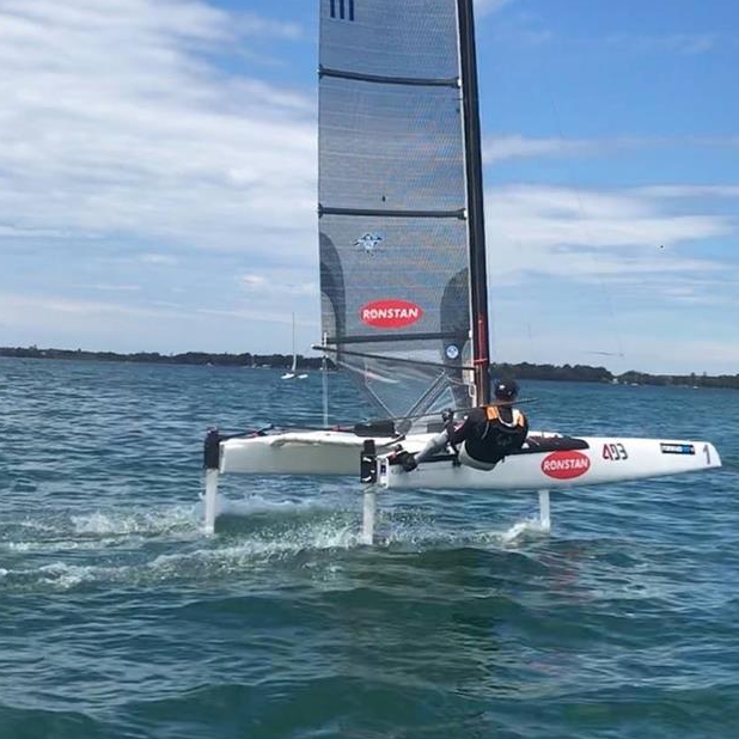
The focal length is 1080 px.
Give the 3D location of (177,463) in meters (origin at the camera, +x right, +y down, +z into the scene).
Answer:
(-3.19, 1.56, 18.09)

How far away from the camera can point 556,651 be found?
25.0 ft

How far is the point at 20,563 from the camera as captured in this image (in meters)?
9.17

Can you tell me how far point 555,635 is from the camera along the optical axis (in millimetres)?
7998

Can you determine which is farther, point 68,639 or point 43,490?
point 43,490

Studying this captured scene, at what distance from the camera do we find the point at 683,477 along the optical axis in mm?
19861

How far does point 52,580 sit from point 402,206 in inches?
215

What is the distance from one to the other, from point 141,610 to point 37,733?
241 cm

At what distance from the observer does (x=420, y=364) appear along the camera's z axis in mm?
12034

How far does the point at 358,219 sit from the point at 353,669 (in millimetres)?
5927

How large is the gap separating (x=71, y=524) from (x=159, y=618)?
145 inches

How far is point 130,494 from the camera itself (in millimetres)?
13885

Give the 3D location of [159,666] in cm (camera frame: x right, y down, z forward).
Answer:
(-131, 185, 679)

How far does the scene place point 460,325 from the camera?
11.9m

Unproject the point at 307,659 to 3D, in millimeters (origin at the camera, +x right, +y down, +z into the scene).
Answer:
(-404, 1907, 7137)

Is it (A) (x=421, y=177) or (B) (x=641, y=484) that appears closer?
(A) (x=421, y=177)

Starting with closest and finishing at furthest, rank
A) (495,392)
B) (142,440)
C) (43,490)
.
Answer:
1. (495,392)
2. (43,490)
3. (142,440)

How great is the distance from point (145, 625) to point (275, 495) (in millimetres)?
6650

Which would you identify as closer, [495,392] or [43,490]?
[495,392]

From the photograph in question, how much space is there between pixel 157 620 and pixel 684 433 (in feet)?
95.3

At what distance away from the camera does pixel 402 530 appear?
12.0 metres

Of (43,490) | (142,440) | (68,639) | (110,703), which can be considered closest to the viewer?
(110,703)

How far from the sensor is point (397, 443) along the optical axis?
11.2m
